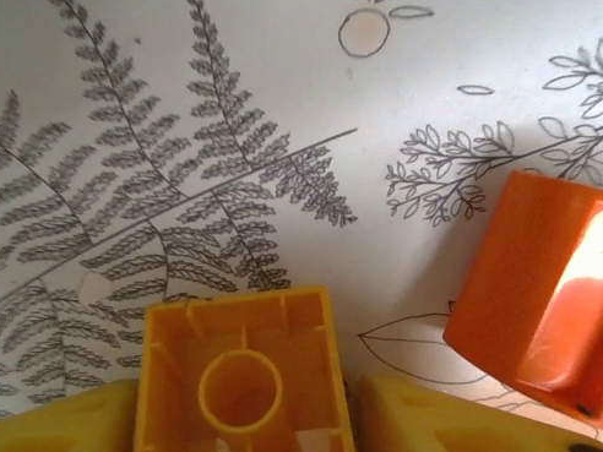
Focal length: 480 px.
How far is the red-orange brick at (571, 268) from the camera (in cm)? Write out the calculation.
Physical size ≈ 3.2 cm
Endpoints: (533, 398), (596, 188)
Size in the image = √((596 − 533)² + (398 − 188)²) = 219 px
Distance = focal length × physical size / size in the image = 480 × 3.2 / 219 = 7.0 cm
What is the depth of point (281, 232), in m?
0.09
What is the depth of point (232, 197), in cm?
8.8
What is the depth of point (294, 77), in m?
0.08
